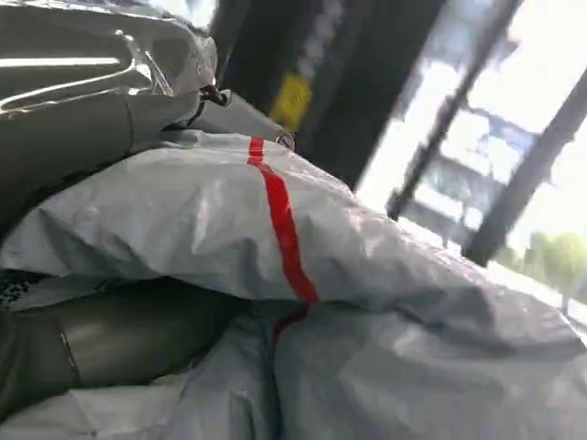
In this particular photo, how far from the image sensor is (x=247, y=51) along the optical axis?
1.147 ft

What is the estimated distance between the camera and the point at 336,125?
0.365 metres

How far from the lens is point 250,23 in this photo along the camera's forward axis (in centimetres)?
34.2

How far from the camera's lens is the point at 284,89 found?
0.361 m

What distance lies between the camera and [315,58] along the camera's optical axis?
1.158ft

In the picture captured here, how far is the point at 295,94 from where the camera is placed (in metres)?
0.361

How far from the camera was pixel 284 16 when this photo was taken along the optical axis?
1.126 ft

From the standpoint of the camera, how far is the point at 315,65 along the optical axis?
35.5cm

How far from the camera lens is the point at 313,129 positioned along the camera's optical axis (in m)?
0.367

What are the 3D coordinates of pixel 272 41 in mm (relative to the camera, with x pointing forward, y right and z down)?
(349, -19, -159)
